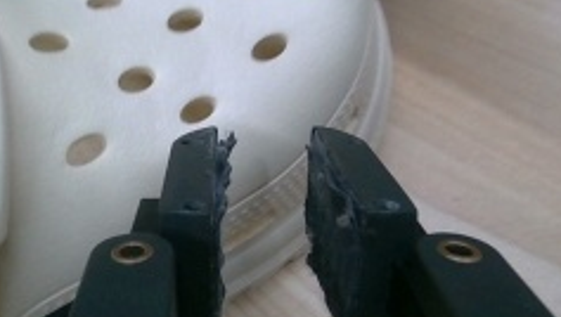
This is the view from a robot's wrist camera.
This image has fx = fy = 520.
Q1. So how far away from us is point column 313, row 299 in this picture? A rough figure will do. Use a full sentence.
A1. The estimated depth of point column 313, row 299 from the camera is 16 cm.

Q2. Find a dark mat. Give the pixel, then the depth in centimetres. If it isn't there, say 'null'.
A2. null

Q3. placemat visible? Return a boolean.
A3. false

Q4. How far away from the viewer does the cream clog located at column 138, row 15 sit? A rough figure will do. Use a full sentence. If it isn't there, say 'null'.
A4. Along the camera's viewing axis, the cream clog located at column 138, row 15 is 11 cm out.

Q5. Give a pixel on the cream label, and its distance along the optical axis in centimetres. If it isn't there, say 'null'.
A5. null

